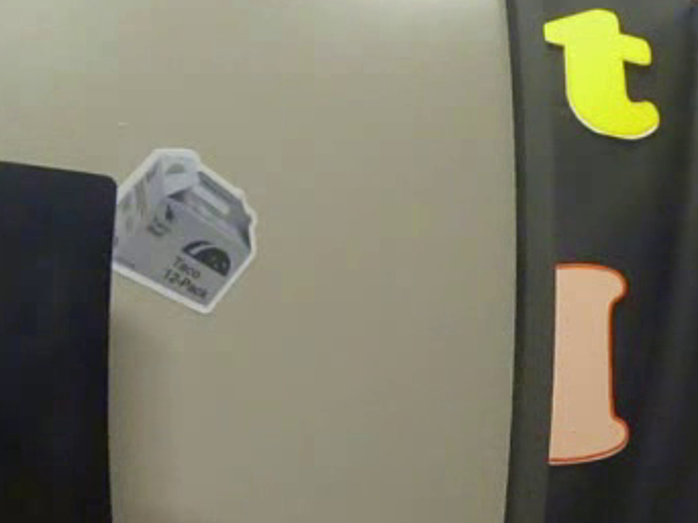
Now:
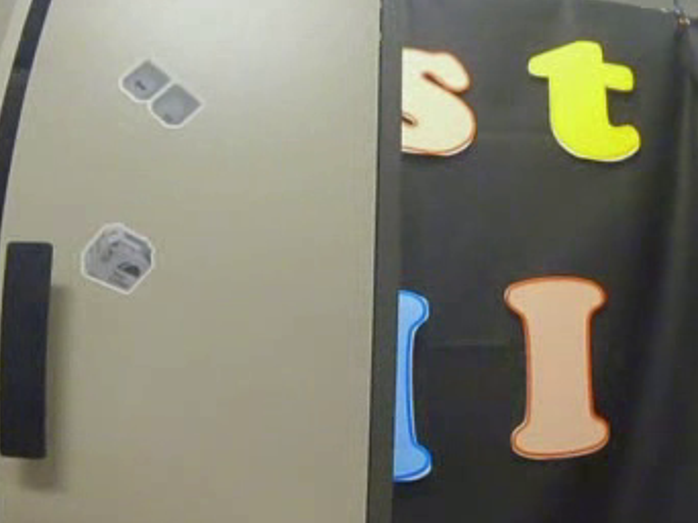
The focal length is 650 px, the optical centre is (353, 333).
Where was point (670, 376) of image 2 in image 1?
[686, 375]
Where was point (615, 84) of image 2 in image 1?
[632, 58]
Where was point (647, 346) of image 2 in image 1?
[663, 341]
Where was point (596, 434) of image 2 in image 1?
[617, 435]
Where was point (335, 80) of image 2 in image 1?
[470, 0]
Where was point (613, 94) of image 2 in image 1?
[630, 68]
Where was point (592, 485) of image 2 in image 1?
[607, 488]
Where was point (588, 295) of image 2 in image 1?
[611, 284]
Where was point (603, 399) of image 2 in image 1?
[622, 398]
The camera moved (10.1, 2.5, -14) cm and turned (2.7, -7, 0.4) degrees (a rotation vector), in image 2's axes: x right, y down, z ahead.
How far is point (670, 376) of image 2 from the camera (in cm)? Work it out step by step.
Match in image 1: (686, 375)
Lens distortion: too large to triangulate
Estimated depth ≈ 97.7 cm
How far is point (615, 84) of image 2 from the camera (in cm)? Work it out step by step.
Match in image 1: (632, 58)
Lens distortion: too large to triangulate
Estimated depth ≈ 104.7 cm
